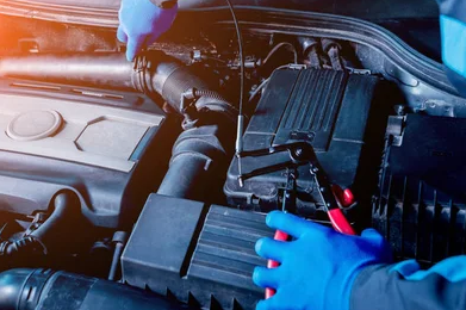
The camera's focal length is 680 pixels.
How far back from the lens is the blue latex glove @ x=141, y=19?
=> 44.7 in
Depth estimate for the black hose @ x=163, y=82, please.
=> 47.3 in
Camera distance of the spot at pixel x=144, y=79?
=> 48.3 in
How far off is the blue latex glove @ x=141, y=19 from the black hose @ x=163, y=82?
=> 5.0 in
